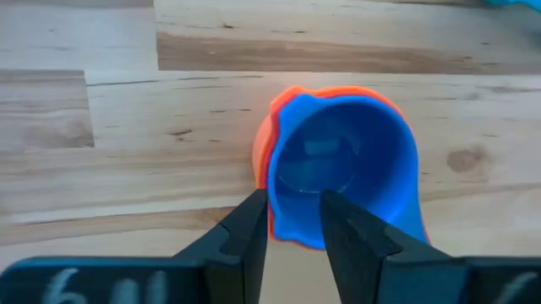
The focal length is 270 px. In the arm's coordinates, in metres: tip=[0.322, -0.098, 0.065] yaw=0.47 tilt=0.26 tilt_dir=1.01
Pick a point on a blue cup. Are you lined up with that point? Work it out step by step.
Blue cup: pixel (342, 170)
Going straight down, the gripper lands at: (262, 158)
Gap right in the image ~ 0.050 m
Gap up in the image ~ -0.006 m
Image right, in the arm's axes = (cos(yaw), sin(yaw)) = (cos(0.47), sin(0.47)) = (0.892, 0.453)
Image up, in the arm's axes = (-sin(yaw), cos(yaw)) = (-0.453, 0.892)
Move = gap right * image right + gap up * image up = 0.050 * (0.892, 0.453) + (-0.006) * (-0.453, 0.892) = (0.047, 0.017) m
Target = tip + move = (0.322, -0.098) + (0.047, 0.017) = (0.369, -0.081) m
Length of the move = sqrt(0.047**2 + 0.017**2) = 0.050 m
Lined up (within 0.02 m)? 0.050 >= 0.02, so no
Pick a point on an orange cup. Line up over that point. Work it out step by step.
Orange cup: pixel (264, 152)
Going straight down, the gripper lands at: (262, 158)
Gap right in the image ~ -0.009 m
Gap up in the image ~ 0.016 m
Image right, in the arm's axes = (cos(yaw), sin(yaw)) = (cos(0.47), sin(0.47)) = (0.892, 0.453)
Image up, in the arm's axes = (-sin(yaw), cos(yaw)) = (-0.453, 0.892)
Move = gap right * image right + gap up * image up = -0.009 * (0.892, 0.453) + 0.016 * (-0.453, 0.892) = (-0.015, 0.010) m
Target = tip + move = (0.322, -0.098) + (-0.015, 0.010) = (0.307, -0.088) m
Length of the move = sqrt((-0.015)**2 + 0.010**2) = 0.018 m
Lined up before the move (within 0.02 m)? 0.018 < 0.02, so yes
